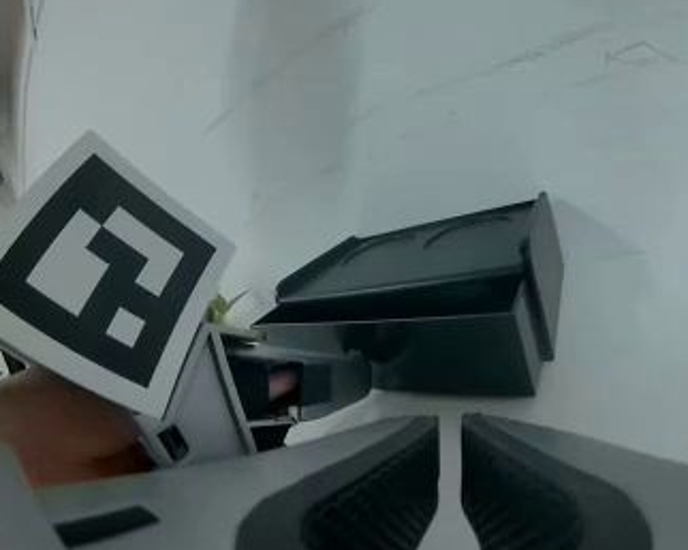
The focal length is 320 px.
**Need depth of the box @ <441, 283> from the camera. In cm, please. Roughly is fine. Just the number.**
21

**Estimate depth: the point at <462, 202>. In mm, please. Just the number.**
321

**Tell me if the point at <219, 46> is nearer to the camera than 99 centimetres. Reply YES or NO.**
YES

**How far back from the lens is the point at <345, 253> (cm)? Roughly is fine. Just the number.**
40

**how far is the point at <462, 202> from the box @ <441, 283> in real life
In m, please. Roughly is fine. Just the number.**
0.15

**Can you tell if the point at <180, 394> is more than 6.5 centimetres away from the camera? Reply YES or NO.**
YES

